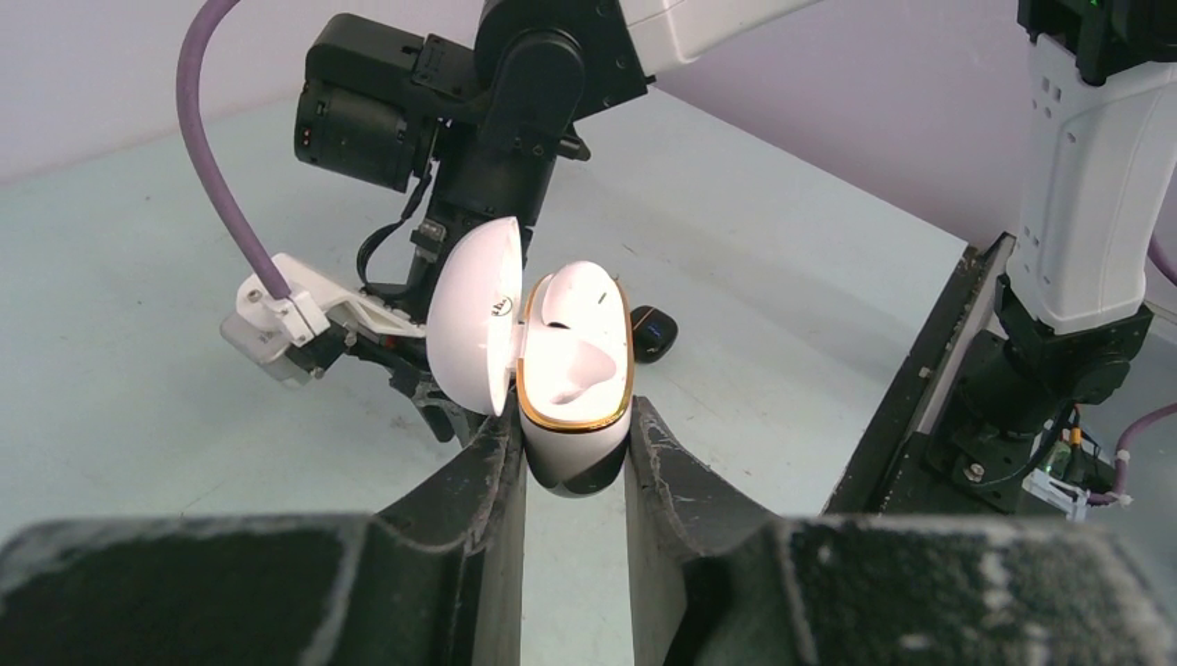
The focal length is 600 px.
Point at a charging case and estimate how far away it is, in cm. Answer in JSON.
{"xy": [553, 340], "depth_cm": 12.2}
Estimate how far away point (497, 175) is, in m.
0.278
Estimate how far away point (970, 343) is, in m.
0.564
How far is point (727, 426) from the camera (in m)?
0.462
